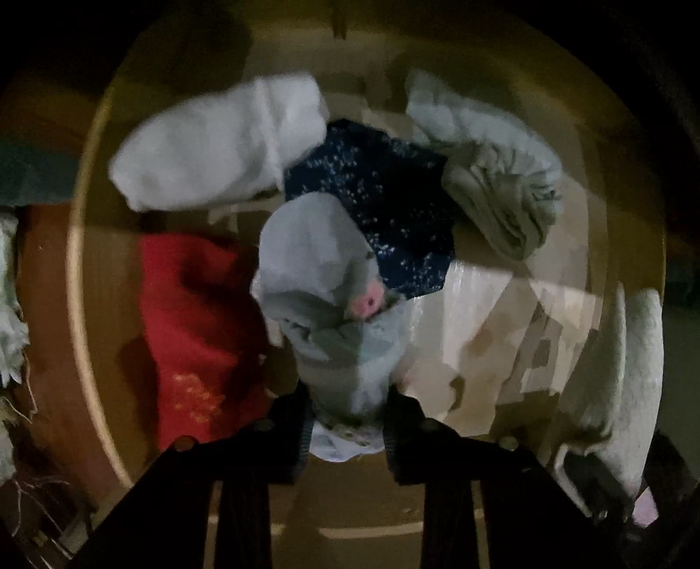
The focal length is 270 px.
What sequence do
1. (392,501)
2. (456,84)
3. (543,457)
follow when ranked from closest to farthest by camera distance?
1. (456,84)
2. (392,501)
3. (543,457)

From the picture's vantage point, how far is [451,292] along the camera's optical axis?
15.8 cm

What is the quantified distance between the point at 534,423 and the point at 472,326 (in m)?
0.132

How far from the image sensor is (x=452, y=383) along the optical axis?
0.167m

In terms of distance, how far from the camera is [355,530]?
0.424ft

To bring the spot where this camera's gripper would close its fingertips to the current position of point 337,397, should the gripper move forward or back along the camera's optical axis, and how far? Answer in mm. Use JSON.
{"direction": "back", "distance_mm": 34}

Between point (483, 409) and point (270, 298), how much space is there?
0.574ft

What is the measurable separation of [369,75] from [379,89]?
12mm

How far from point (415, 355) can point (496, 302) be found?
67 mm

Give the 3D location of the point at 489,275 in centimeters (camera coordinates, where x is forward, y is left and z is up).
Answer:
(15.8, -9.3, 1.8)

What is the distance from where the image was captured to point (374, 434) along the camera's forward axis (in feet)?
0.346

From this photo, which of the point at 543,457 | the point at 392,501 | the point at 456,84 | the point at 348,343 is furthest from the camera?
the point at 543,457

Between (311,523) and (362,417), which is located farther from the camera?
(311,523)

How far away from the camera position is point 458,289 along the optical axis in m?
0.158

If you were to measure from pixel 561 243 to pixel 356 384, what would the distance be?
19.4cm

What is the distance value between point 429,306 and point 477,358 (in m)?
0.054

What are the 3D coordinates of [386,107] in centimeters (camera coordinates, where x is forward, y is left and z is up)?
(12.8, -2.3, 11.5)

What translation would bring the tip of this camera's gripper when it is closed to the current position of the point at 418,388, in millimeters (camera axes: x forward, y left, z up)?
(35, -47, -21)

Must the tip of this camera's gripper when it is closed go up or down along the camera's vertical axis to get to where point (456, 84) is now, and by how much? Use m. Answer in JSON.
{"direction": "up", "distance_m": 0.175}

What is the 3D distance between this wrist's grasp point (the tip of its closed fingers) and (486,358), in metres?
0.104

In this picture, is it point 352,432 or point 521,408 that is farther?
point 521,408

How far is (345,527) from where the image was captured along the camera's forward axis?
0.131 metres

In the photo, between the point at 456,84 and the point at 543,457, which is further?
the point at 543,457

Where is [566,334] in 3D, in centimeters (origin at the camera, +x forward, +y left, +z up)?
(17.3, -18.8, -2.7)

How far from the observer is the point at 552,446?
0.621ft

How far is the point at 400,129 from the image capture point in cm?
13.2

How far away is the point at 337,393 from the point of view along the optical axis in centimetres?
9.6
